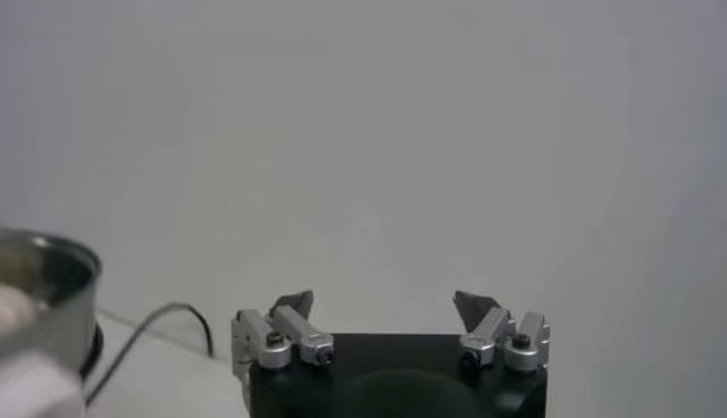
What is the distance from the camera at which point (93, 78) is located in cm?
60.1

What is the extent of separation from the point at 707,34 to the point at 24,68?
97.2cm

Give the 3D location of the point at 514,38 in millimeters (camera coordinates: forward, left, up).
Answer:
(367, -145, 171)

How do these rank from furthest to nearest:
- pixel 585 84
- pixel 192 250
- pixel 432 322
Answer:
1. pixel 192 250
2. pixel 432 322
3. pixel 585 84

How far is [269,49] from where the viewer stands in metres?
0.471

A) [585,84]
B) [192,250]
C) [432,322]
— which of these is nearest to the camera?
[585,84]

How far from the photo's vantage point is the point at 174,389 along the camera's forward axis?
50.5 cm

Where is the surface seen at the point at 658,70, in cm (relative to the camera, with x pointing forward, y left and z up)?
(32.8, -25.9, 12.4)

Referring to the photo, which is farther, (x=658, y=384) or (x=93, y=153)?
(x=93, y=153)

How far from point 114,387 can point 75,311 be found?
0.905ft

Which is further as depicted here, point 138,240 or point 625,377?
point 138,240

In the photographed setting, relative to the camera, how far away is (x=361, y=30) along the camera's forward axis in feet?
1.388

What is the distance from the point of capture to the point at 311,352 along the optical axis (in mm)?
139

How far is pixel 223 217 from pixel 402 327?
0.959 ft

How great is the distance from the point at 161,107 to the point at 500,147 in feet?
1.589

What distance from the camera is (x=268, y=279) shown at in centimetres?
51.0

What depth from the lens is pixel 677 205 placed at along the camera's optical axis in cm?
33.8

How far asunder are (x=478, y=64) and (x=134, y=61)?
1.672 feet

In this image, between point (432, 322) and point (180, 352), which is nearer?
point (432, 322)

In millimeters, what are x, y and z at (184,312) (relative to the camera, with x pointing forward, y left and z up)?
(581, 288, -160)

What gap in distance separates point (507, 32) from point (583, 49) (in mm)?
72

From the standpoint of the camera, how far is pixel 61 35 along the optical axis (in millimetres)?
617

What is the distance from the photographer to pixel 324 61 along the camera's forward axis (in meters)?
0.445
